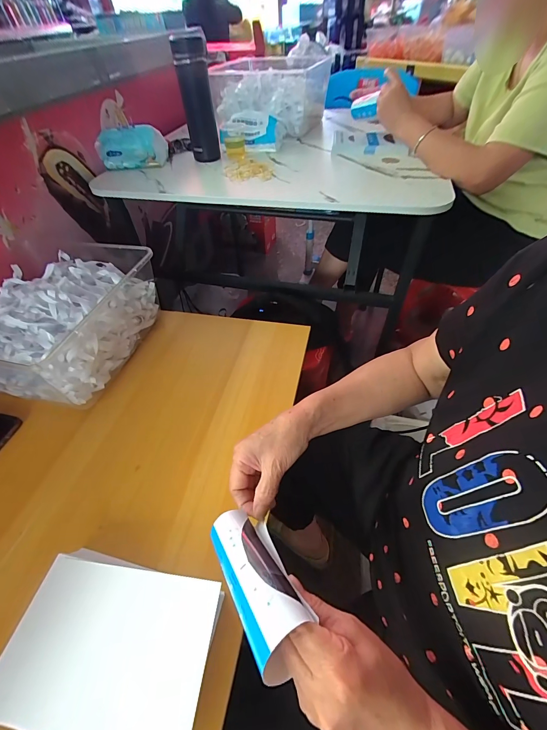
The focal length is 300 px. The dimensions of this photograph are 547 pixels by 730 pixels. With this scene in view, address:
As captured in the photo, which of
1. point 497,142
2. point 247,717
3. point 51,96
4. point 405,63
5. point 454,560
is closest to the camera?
point 454,560

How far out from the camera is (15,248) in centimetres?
59.3

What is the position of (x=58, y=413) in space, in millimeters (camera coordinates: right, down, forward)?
(-349, 79, 493)

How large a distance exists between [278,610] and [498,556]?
0.16 m

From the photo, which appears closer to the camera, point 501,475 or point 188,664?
point 501,475

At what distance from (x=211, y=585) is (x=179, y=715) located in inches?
3.48

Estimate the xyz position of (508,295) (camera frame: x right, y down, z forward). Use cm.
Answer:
(18.6, -5.5, 24.1)

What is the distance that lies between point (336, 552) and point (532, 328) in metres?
0.82

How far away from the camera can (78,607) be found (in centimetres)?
31.0

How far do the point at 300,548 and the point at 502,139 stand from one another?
3.160 ft

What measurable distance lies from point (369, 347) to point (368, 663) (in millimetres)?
1353

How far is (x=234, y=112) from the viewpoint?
787 millimetres

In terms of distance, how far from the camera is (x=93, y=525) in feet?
1.29

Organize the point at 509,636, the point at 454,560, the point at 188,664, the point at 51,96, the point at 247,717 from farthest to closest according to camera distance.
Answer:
the point at 51,96, the point at 247,717, the point at 188,664, the point at 454,560, the point at 509,636

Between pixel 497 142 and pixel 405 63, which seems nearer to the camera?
pixel 497 142

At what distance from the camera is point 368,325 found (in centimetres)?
145.5

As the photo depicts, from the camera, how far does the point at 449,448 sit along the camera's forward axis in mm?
268

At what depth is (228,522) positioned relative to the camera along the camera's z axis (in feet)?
0.95

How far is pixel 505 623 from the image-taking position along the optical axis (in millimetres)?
197

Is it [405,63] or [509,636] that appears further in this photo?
[405,63]

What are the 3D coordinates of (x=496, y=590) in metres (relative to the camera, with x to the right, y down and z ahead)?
(0.152, 0.153, 0.207)

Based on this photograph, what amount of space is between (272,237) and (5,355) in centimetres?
170.0

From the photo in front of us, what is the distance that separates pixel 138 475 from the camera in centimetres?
43.3
